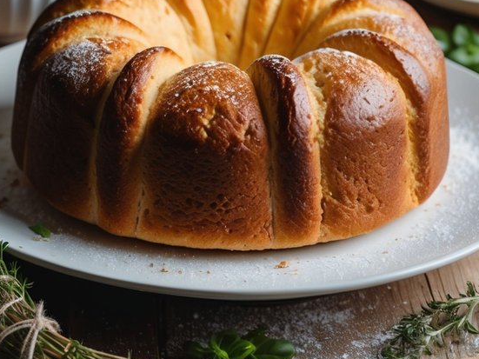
The bread segment at 291,149 has a width of 2.6 cm.
